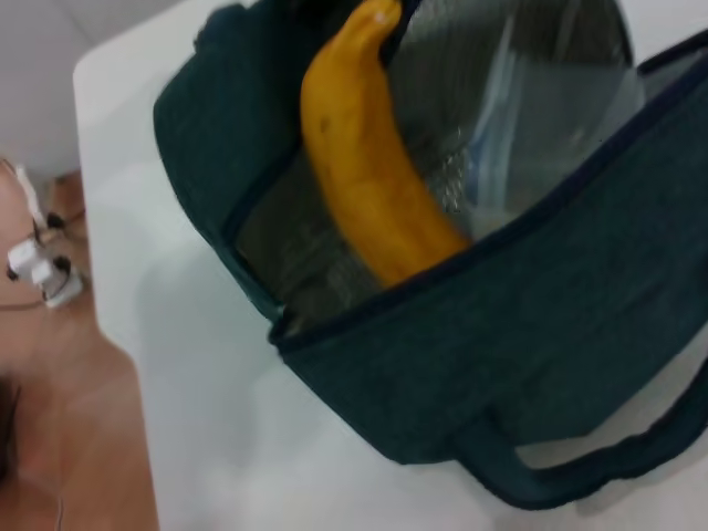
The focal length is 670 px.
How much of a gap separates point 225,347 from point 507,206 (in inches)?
8.74

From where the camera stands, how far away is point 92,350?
1437 mm

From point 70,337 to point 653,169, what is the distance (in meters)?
1.480

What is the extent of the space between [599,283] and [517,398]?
0.046 meters

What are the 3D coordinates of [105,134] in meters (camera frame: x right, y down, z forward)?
(-0.234, -0.122, 0.617)

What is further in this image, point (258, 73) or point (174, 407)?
point (174, 407)

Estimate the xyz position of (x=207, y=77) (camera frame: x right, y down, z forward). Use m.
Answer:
(-0.065, -0.080, 0.284)

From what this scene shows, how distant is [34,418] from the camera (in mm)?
1374

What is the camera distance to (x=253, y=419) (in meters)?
0.394

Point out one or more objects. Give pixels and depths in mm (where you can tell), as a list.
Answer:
- banana (365, 166)
- bag (553, 333): 211 mm
- lunch box (520, 166)

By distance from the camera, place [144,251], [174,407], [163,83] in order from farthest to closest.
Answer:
[163,83]
[144,251]
[174,407]

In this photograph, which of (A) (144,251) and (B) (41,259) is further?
(B) (41,259)

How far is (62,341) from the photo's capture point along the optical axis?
1.479 metres

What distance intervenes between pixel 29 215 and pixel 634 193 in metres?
1.861

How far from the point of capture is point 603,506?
306 millimetres

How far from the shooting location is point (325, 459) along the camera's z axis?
1.198 feet

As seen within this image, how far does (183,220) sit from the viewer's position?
517mm

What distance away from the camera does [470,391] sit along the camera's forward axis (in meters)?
0.211
